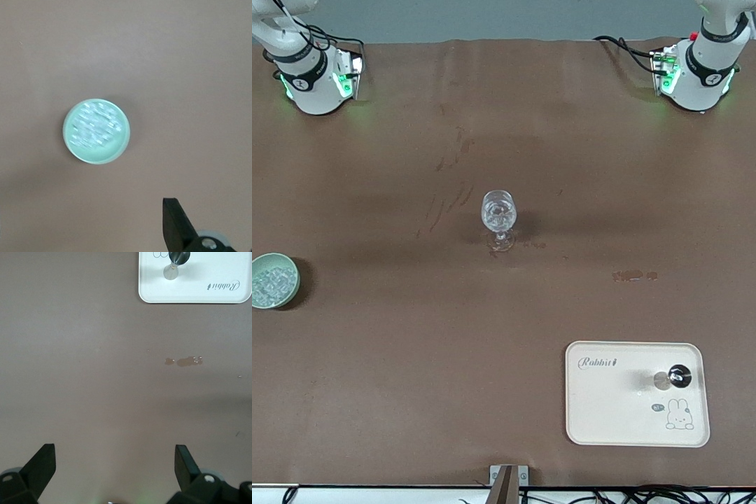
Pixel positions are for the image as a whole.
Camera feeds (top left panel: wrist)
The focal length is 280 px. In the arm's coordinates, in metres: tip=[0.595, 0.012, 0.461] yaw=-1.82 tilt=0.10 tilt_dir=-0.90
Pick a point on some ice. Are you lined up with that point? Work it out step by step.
Ice: at (96, 126)
Spot straight below the gripper: (80, 123)
Offset right in the image ≈ 0.034 m
Offset up in the image ≈ -0.010 m
Image right, in the arm's axes = (cos(yaw), sin(yaw)) = (cos(-1.82), sin(-1.82)) = (-0.247, -0.969)
Image up, in the arm's axes = (-sin(yaw), cos(yaw)) = (0.969, -0.247)
Move = offset right * image right + offset up * image up = 0.034 * (-0.247, -0.969) + (-0.010) * (0.969, -0.247) = (-0.018, -0.030) m
New position = tip + move = (0.595, 0.012) + (-0.018, -0.030) = (0.577, -0.018) m
Distance to move = sqrt((-0.018)^2 + (-0.030)^2) = 0.035 m
Lined up (within 0.02 m)? 0.035 >= 0.02, so no
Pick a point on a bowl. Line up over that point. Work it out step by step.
Bowl: at (118, 148)
Spot straight below the gripper: (80, 123)
Offset right in the image ≈ 0.079 m
Offset up in the image ≈ -0.054 m
Image right, in the arm's axes = (cos(yaw), sin(yaw)) = (cos(-1.82), sin(-1.82)) = (-0.247, -0.969)
Image up, in the arm's axes = (-sin(yaw), cos(yaw)) = (0.969, -0.247)
Move = offset right * image right + offset up * image up = 0.079 * (-0.247, -0.969) + (-0.054) * (0.969, -0.247) = (-0.072, -0.063) m
New position = tip + move = (0.595, 0.012) + (-0.072, -0.063) = (0.523, -0.051) m
Distance to move = sqrt((-0.072)^2 + (-0.063)^2) = 0.096 m
Lined up before the move (within 0.02 m)? 0.096 >= 0.02, so no
